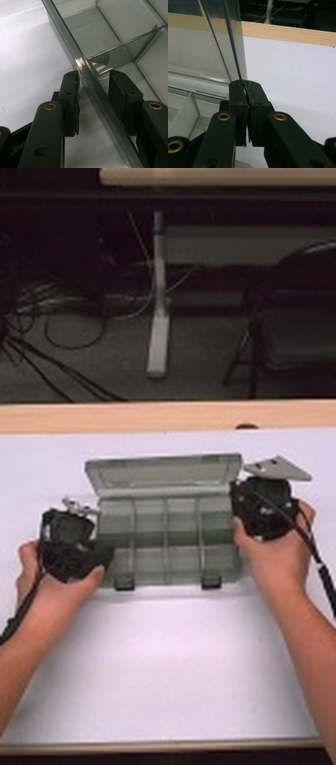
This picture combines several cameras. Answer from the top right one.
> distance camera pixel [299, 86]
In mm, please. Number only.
204
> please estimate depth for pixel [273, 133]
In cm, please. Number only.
6.5
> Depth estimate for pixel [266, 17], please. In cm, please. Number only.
149.4
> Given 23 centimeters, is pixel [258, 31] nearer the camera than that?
no
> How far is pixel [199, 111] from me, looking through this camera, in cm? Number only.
15.6
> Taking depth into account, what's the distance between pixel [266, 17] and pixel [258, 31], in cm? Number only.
128.3
